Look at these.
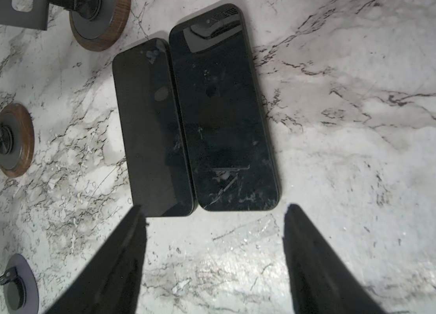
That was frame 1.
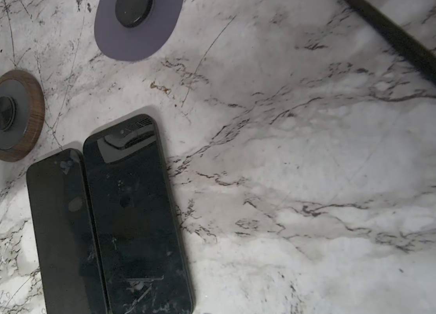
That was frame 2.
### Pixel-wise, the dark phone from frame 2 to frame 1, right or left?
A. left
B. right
B

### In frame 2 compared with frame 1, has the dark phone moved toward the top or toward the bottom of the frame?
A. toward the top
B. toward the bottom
B

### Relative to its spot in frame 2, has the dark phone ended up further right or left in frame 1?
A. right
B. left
A

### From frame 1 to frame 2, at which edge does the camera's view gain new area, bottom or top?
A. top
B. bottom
A

